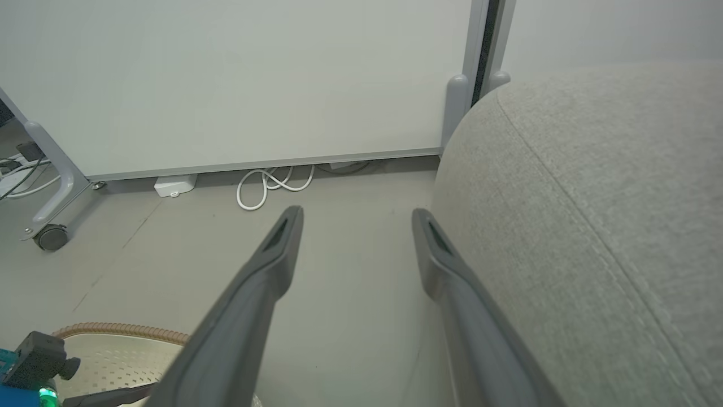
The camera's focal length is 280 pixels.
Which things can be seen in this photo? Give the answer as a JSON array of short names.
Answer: ["gripper fingers", "upholstered furniture", "white panel", "caster wheel", "cables", "small white box", "basket", "floor"]
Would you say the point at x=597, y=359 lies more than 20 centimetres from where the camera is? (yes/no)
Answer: No.
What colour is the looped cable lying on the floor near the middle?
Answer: White
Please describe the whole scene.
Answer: Two grey gripper fingers reach out over a pale floor towards a large white panel in a grey frame. A rounded piece of furniture covered in light grey fabric fills the right side, and part of a basket shows at the lower left. Cables and a small white box lie on the floor by the bottom of the panel.
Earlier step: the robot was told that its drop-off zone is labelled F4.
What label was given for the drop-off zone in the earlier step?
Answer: The drop-off zone was labelled F4.
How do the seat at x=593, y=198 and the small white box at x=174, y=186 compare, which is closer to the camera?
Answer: seat
